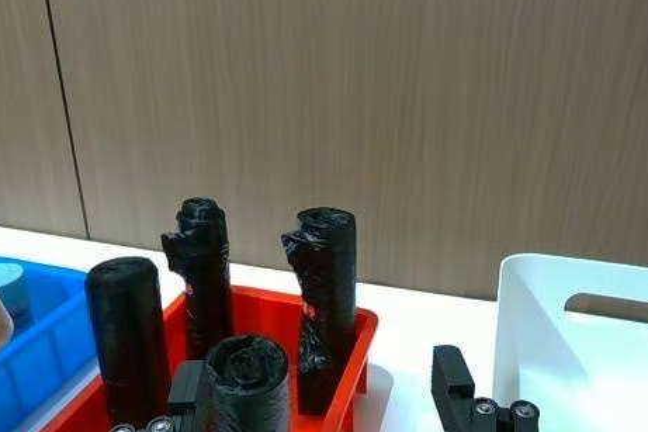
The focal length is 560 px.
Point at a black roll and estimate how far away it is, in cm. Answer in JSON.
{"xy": [122, 286], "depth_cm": 33.4}
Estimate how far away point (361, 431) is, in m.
0.44
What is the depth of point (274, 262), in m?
0.68
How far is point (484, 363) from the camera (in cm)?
51.0
